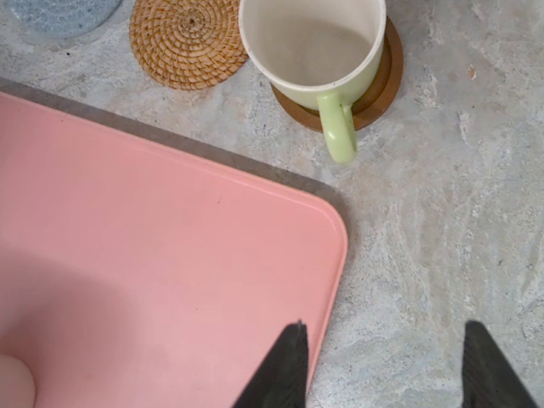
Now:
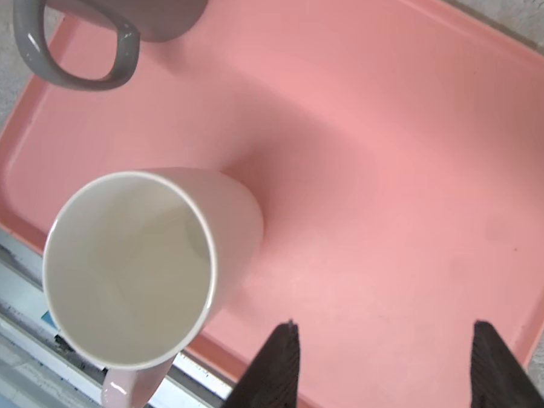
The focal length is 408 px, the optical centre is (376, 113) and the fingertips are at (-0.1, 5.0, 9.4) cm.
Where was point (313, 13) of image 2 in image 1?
[70, 179]
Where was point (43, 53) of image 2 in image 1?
out of view
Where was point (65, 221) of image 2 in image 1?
out of view
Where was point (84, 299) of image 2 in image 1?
out of view
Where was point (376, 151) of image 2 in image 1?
[139, 293]
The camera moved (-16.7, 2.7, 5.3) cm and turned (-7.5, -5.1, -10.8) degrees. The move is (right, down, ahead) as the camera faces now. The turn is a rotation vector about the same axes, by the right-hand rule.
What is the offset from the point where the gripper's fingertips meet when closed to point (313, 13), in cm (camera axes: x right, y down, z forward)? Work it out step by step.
Match in image 1: (70, 179)
Lens distortion: small
With the camera's turn undone = (70, 179) rotated by (7.5, 5.1, 10.8) degrees = (123, 72)
Shift in x = 123 - 313 = -190 px
Pixels from centre = 123 - 376 = -253 px
Depth = (focal length × move right - pixels from centre × move ahead) / shift = (408 × (-16.7) - (-253) × 5.3) / (-190) = (-6813.6 - (-1340.9)) / (-190) = -5472.7 / (-190) = 28.8 cm
Right of the camera ≈ -4.5 cm
Down from the camera ≈ -6.6 cm
From the fingertips = (right, down, depth) - fingertips = (-4.5, -6.6, 28.8) - (-0.1, 5.0, 9.4) = (-4.4, -11.6, 19.4) cm
Would the fingertips close on that exact spot? no
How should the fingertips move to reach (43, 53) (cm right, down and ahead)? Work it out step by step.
Match in image 1: out of view, so can't triangulate
Depth ≈ 19.7 cm
Right of the camera = (x - centre x) × depth / focal length = (43 - 376) × 19.7 / 408 = -16.1 cm
Down from the camera = (y - centre y) × depth / focal length = (53 - 113) × 19.7 / 408 = -2.9 cm
From the fingertips = (right, down, depth) - fingertips = (-16.1, -2.9, 19.7) - (-0.1, 5.0, 9.4) = (-16.0, -7.9, 10.3) cm
Would the fingertips close on that exact spot? no
